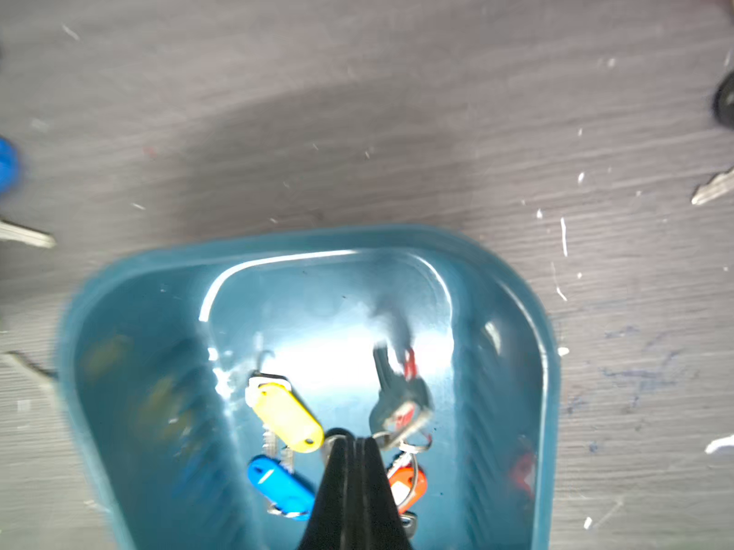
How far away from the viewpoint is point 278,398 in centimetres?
17.0

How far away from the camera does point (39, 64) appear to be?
142 mm

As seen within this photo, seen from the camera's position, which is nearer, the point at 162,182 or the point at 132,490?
the point at 132,490

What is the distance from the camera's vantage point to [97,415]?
108 millimetres

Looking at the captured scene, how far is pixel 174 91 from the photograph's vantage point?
0.460 ft

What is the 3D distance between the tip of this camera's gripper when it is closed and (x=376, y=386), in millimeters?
74

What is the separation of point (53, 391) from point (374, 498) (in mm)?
240

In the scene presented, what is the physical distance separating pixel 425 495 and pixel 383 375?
83 millimetres

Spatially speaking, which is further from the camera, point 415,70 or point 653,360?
point 653,360

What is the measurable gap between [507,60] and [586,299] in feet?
0.353

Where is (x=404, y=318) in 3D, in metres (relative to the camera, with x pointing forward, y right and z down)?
(0.155, 0.019, 0.021)

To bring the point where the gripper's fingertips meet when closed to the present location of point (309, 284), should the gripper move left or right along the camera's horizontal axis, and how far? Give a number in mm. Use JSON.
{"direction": "left", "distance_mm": 29}

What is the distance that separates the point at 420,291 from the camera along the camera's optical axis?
150 mm

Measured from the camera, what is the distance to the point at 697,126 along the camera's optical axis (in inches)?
5.02

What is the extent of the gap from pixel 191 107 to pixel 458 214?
5.20 inches

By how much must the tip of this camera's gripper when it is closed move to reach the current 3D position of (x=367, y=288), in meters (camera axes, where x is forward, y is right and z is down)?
(0.057, 0.000, -0.045)

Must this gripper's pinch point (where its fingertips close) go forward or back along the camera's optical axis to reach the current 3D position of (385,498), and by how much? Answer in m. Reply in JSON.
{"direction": "back", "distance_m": 0.024}

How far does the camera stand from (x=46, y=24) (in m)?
0.137

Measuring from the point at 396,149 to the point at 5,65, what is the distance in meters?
0.186

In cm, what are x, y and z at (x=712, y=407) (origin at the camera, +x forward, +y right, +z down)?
(16.1, 18.0, 6.4)

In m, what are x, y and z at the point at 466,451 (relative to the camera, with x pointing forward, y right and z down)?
(0.171, 0.055, 0.091)

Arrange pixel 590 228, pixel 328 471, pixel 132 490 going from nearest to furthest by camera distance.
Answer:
pixel 328 471 < pixel 132 490 < pixel 590 228

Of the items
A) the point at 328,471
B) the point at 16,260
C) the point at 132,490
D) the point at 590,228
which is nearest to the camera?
the point at 328,471

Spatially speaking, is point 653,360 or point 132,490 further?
point 653,360

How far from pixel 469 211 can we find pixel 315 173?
74mm

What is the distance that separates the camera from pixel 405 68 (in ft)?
0.428

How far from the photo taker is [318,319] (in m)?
0.158
